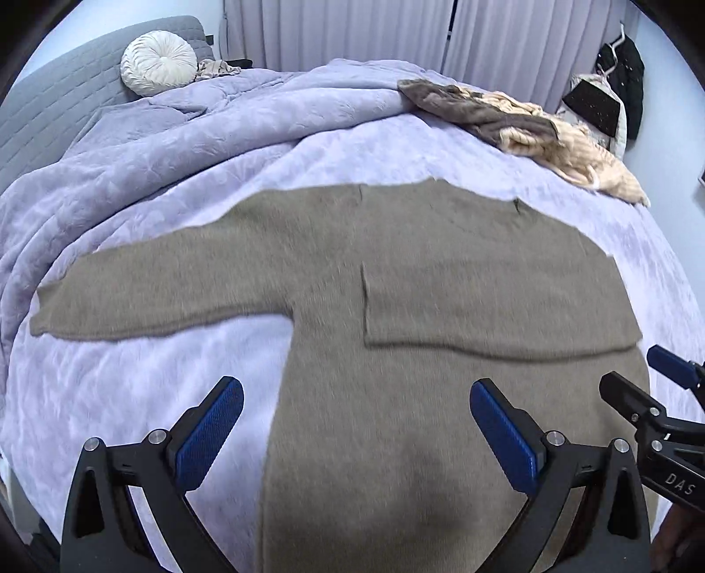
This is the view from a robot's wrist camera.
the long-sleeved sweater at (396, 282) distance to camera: 23 cm
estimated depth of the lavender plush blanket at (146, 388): 16 cm
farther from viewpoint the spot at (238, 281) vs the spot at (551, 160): the spot at (551, 160)
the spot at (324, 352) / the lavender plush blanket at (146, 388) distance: 15 cm
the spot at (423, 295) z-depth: 23 cm
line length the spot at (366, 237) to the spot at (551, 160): 54 cm
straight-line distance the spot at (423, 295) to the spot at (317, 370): 11 cm
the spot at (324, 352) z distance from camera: 19 cm
